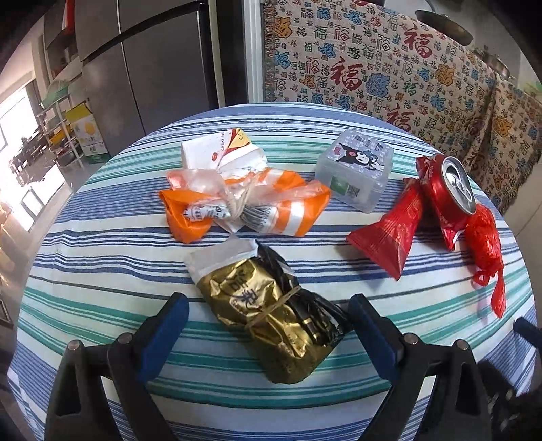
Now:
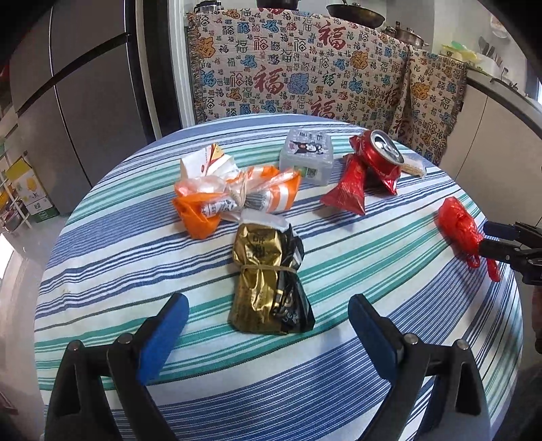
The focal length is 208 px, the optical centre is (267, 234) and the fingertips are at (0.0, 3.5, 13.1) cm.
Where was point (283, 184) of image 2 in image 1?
[299, 201]
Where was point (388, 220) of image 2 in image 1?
[429, 285]
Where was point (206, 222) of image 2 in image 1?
[187, 227]
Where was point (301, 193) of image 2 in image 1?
[330, 216]
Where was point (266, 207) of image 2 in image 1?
[267, 228]
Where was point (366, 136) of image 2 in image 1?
[437, 162]
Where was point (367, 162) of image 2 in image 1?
[429, 196]
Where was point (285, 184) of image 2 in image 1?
[302, 202]
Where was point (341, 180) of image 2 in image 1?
[388, 213]
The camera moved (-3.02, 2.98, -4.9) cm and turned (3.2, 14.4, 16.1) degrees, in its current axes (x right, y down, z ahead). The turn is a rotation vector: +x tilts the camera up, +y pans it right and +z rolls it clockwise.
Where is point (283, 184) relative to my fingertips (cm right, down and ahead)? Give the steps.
Match in image 1: (299, 201)
Lens distortion: small
With the camera's turn undone = (299, 201) rotated by (-3.2, -14.4, -16.1) degrees = (238, 213)
Parallax in x = 238 - 283 = -45 px
Pixels from centre = 238 - 267 = -29 px
Depth = (focal length * move right - pixels from centre * move ahead) / parallax = (208 * (-3.02) - (-29) * (-4.9)) / (-45) = (-628.16 - 142.1) / (-45) = -770.26 / (-45) = 17.1 cm
Right of the camera = (x - centre x) * depth / focal length = (283 - 267) * 17.1 / 208 = 1.3 cm
Down from the camera = (y - centre y) * depth / focal length = (184 - 234) * 17.1 / 208 = -4.1 cm
From the fingertips = (right, down, depth) - fingertips = (1.3, -4.1, 17.1) - (0.0, 3.5, 13.1) = (1.3, -7.6, 4.0) cm
Would closing now pinch that exact spot? no
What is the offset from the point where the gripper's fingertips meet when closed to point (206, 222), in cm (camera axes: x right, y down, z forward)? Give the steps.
Match in image 1: (187, 227)
Lens distortion: small
With the camera's turn undone = (187, 227) rotated by (-3.2, -14.4, -16.1) degrees = (123, 272)
Parallax in x = 123 - 206 = -83 px
Pixels from centre = 123 - 267 = -144 px
Depth = (focal length * move right - pixels from centre * move ahead) / parallax = (208 * (-3.02) - (-144) * (-4.9)) / (-83) = (-628.16 - 705.6) / (-83) = -1333.76 / (-83) = 16.1 cm
Right of the camera = (x - centre x) * depth / focal length = (206 - 267) * 16.1 / 208 = -4.7 cm
Down from the camera = (y - centre y) * depth / focal length = (222 - 234) * 16.1 / 208 = -0.9 cm
From the fingertips = (right, down, depth) - fingertips = (-4.7, -0.9, 16.1) - (0.0, 3.5, 13.1) = (-4.7, -4.4, 3.0) cm
Would closing now pinch that exact spot? no
